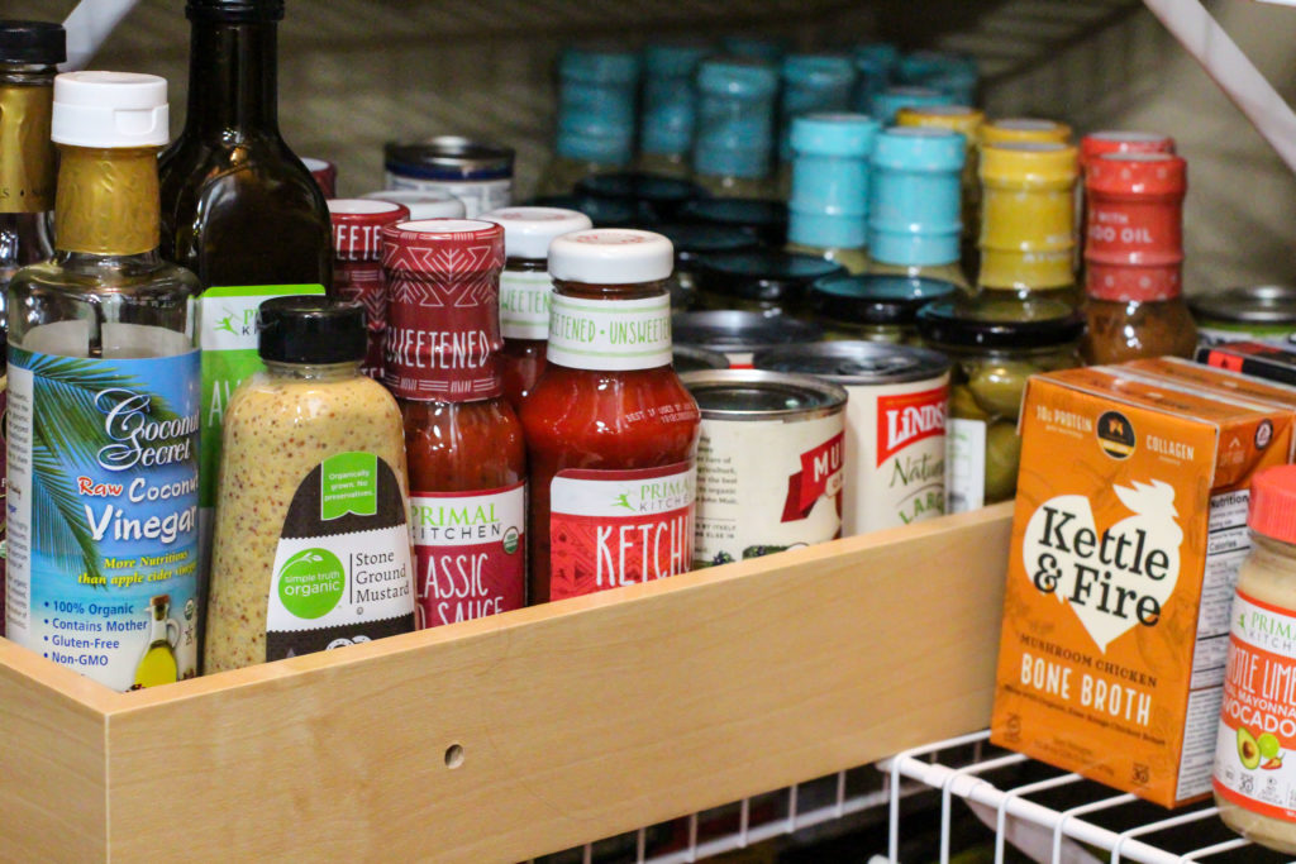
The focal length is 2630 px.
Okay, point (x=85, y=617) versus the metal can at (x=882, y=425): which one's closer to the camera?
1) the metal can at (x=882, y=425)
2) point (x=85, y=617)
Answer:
2
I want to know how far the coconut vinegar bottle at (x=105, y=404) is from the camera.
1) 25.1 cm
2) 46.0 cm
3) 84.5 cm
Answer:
3
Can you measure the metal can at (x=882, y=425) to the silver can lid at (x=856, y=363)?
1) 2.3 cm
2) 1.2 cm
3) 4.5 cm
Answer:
3
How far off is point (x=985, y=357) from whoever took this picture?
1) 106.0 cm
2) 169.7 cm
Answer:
1
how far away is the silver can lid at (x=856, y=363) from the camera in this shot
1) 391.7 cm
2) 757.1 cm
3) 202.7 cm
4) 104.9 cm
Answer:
4
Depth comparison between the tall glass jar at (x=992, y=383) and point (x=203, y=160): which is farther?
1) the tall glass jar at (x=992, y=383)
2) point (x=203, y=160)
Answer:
1
